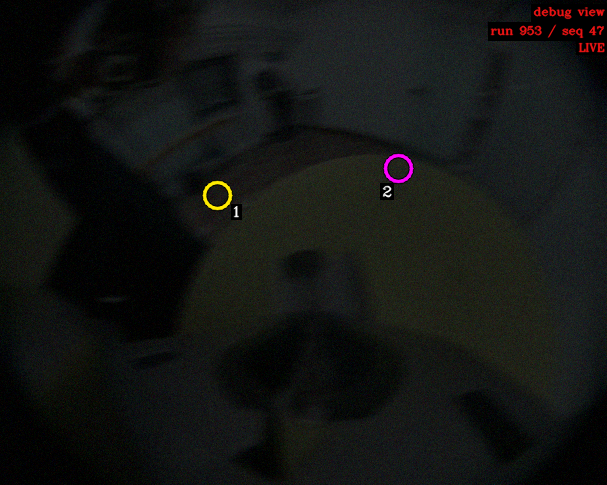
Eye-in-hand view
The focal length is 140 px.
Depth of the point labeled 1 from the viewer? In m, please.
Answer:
About 1.53 m from the camera.
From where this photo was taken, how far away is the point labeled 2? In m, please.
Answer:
Estimated at 0.29 m.
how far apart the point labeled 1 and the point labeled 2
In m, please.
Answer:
Just about 1.82 m.
